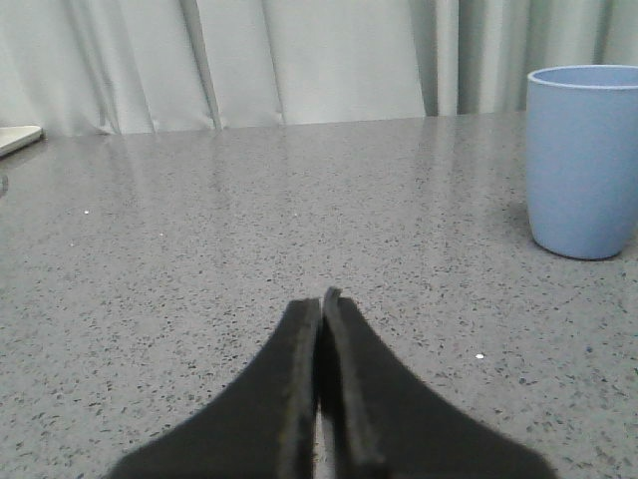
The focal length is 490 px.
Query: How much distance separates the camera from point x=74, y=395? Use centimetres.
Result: 22.2
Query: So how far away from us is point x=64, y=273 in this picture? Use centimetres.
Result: 32.9
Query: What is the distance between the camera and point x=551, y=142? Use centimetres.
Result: 27.9
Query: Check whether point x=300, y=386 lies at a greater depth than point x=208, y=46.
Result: no
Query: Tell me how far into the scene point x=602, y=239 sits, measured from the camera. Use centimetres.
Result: 29.2
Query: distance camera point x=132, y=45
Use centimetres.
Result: 63.8
